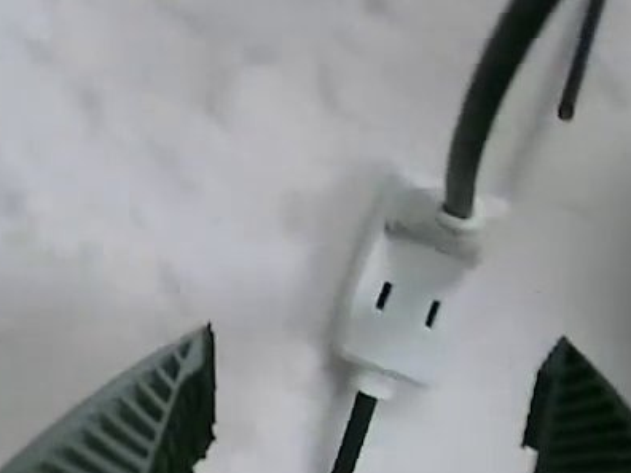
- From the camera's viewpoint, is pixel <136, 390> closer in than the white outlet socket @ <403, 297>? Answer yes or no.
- Yes
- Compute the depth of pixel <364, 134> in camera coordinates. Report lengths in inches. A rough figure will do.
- Pixel <364, 134> sits about 7 inches away.
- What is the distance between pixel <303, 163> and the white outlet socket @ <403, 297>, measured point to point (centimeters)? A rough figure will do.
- Looks like 4 centimeters.
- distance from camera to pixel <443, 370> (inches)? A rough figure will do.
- Maybe 7 inches.
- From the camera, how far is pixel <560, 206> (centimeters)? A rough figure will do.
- It's about 19 centimeters away.
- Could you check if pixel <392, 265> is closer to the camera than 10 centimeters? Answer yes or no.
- No
